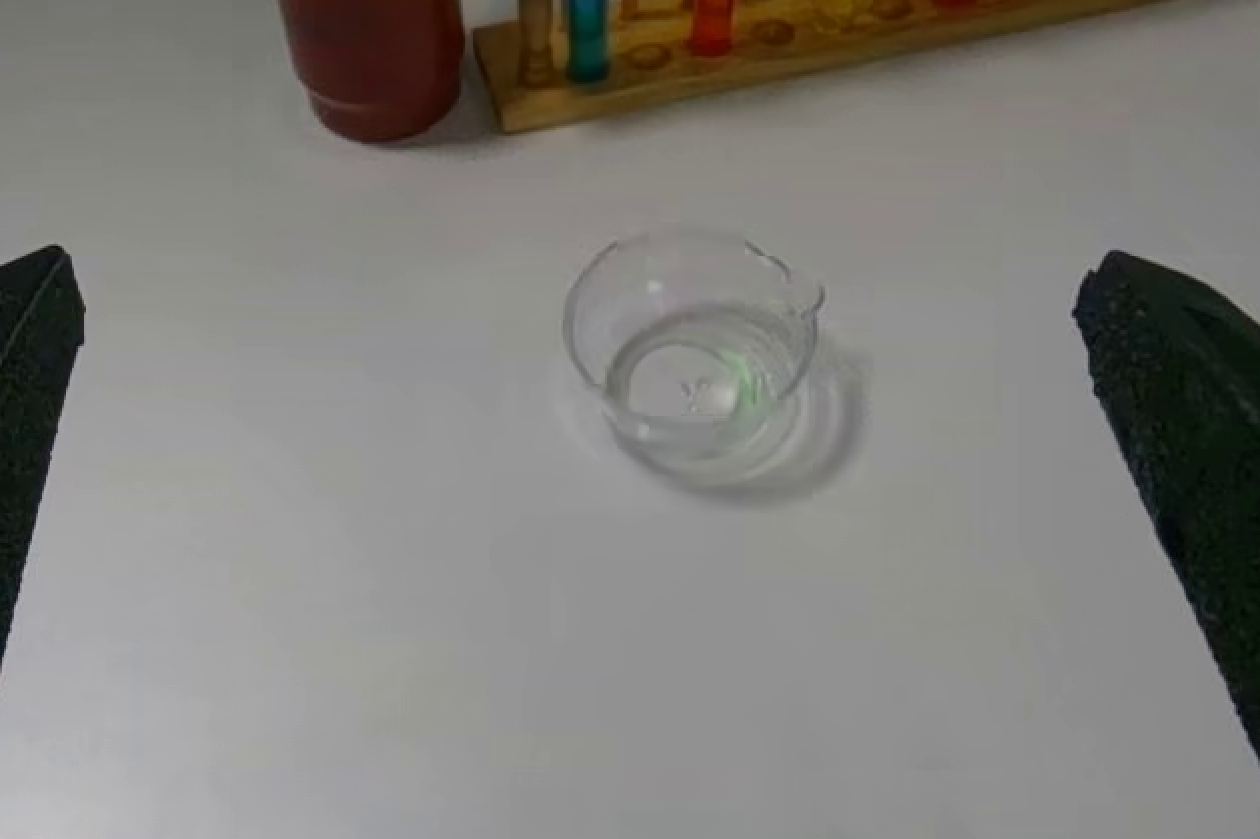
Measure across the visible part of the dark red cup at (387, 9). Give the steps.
Actual span ~ 7.3 cm
Edge pixels: (284, 17), (459, 5)
Span in the image = sqrt((459 - 284)**2 + (17 - 5)**2) = 175 px
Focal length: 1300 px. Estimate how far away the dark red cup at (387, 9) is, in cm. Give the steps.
Depth = focal length * actual span / span in the image = 1300 * 7.3 / 175 = 54.2 cm
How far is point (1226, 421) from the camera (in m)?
0.099
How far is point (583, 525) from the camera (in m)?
0.450
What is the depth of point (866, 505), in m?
0.445
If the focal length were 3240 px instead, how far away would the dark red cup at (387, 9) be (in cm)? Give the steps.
Depth = focal length * actual span / span in the image = 3240 * 7.3 / 175 = 135.2 cm
